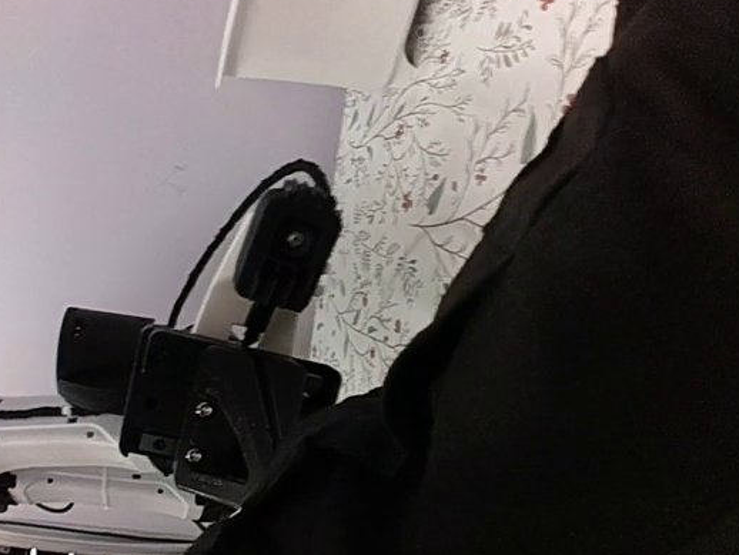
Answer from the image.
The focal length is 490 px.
Q1. Determine whether the spot at (140,347) is positioned farther from the camera than the spot at (472,74).
A1. no

Q2. What's the as-the-crow-flies distance from the spot at (140,347) to the spot at (314,261)? A rough figure will do. Answer in a sentence.
A2. Measured in 3D, the distance from the spot at (140,347) to the spot at (314,261) is 8 centimeters.

Q3. More than 29 centimeters between the camera and the spot at (238,177)?
A3. yes

Q4. What's the z-distance of the spot at (538,110) from the camera? A rough figure will do. Answer in a sentence.
A4. In this image, the depth of the spot at (538,110) is roughly 25 centimeters.

Q5. Can you tell how far the spot at (314,261) is from the camera? A rough figure will do. Answer in a sentence.
A5. The z-distance from the camera to the spot at (314,261) is 21 centimeters.

